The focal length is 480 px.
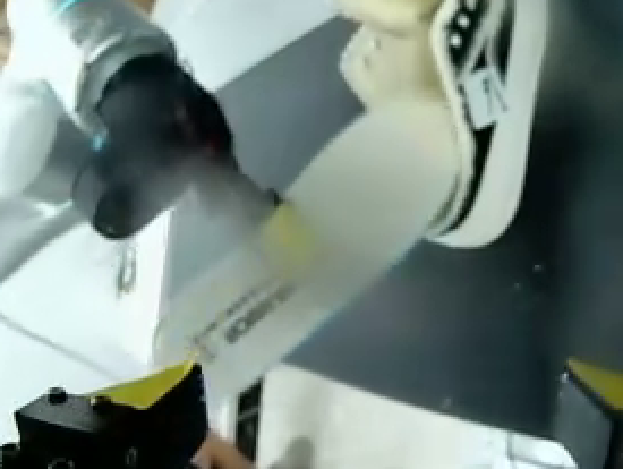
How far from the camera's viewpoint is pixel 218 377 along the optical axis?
9.72 inches

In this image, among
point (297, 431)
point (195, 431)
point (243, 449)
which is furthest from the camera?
point (243, 449)

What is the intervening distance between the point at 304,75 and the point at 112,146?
0.33 m

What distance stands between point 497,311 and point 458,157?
0.354 ft

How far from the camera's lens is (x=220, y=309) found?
0.860ft

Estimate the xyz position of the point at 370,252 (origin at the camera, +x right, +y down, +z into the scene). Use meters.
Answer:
(0.032, 0.010, 0.263)

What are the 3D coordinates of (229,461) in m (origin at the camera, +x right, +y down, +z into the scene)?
(-0.294, 0.758, 1.482)

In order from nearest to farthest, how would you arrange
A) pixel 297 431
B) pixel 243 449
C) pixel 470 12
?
pixel 470 12 < pixel 297 431 < pixel 243 449

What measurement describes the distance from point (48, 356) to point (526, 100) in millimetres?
1583

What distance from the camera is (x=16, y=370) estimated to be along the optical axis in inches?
52.05

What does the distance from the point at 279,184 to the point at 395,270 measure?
216mm

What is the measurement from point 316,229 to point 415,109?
0.335ft

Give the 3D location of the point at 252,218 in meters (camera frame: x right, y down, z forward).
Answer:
(-0.034, -0.009, 0.280)

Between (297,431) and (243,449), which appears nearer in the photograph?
(297,431)

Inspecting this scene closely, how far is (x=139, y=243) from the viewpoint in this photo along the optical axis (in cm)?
142.6

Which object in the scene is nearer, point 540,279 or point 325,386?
point 540,279

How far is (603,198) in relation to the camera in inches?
9.86

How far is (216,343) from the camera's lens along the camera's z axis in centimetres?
25.4

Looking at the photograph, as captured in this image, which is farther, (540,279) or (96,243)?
(96,243)

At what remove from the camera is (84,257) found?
1466mm

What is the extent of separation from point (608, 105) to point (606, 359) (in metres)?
0.16

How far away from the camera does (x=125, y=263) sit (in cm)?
151.4

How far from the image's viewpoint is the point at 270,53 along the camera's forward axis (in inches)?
24.84
